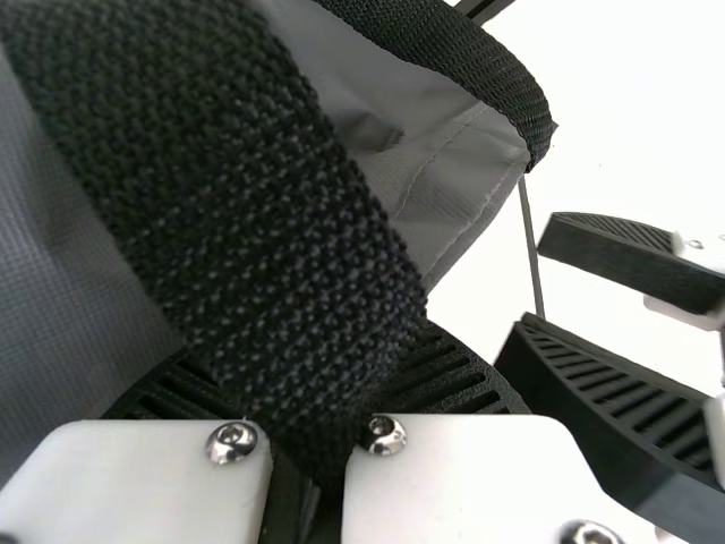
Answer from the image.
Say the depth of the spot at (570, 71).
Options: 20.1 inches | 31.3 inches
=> 20.1 inches
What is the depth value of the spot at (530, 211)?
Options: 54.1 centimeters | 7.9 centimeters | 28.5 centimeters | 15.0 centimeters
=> 54.1 centimeters
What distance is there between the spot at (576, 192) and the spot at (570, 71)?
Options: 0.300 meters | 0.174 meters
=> 0.174 meters
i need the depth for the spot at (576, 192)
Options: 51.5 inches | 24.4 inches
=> 24.4 inches
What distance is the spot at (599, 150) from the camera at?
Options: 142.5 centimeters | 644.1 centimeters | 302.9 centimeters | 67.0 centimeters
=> 67.0 centimeters
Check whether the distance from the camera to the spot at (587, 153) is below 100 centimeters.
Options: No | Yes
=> Yes
